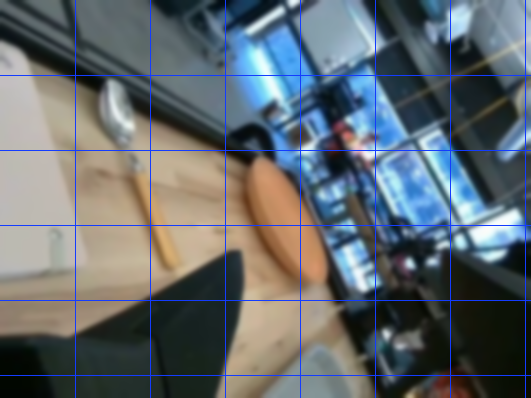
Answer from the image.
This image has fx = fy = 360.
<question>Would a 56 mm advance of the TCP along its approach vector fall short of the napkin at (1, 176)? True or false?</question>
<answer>True.</answer>
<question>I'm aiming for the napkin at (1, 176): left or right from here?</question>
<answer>Left.</answer>
